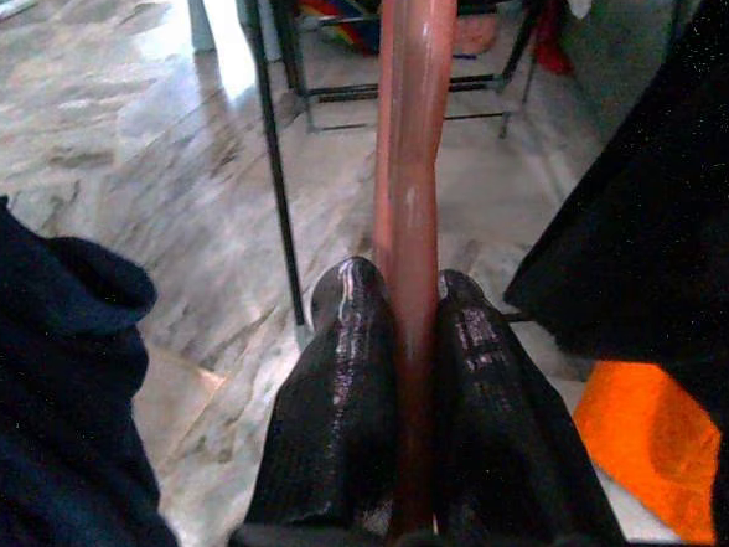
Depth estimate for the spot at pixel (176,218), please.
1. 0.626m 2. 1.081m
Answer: 2. 1.081m
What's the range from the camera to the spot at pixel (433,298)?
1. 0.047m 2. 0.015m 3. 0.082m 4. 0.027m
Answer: 3. 0.082m
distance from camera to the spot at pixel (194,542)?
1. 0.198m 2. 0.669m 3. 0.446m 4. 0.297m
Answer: 2. 0.669m
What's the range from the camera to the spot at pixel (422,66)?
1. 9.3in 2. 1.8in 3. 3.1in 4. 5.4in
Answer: 3. 3.1in
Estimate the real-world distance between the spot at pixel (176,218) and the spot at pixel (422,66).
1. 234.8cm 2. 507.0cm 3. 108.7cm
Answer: 3. 108.7cm
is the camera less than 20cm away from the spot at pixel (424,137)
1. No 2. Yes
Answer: 2. Yes
